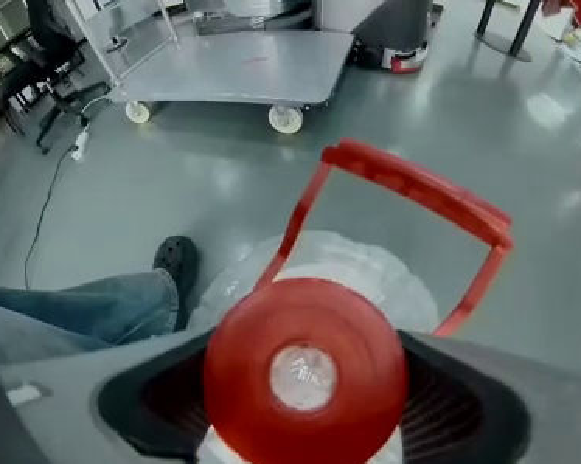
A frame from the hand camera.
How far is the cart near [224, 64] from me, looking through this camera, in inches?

The cart near [224, 64] sits about 32.1 inches away.

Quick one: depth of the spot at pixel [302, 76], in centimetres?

Close to 69.7 centimetres.

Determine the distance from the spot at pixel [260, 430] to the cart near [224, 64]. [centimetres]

~109.4 centimetres

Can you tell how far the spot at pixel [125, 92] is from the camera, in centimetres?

About 84.0 centimetres.

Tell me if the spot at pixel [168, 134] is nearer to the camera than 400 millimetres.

No

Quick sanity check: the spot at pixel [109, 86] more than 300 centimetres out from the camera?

No

